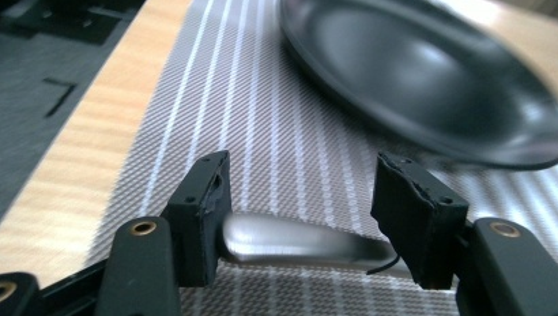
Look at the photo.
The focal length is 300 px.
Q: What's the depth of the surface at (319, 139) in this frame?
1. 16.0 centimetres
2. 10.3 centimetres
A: 1
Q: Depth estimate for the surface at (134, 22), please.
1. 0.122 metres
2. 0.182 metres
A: 2
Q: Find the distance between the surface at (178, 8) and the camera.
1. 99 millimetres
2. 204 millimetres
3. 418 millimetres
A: 2
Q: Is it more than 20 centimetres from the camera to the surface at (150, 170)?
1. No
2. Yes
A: 1
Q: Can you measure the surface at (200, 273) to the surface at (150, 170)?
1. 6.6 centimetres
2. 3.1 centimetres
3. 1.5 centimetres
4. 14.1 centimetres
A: 1
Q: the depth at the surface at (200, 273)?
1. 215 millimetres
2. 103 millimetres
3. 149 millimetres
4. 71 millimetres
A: 4
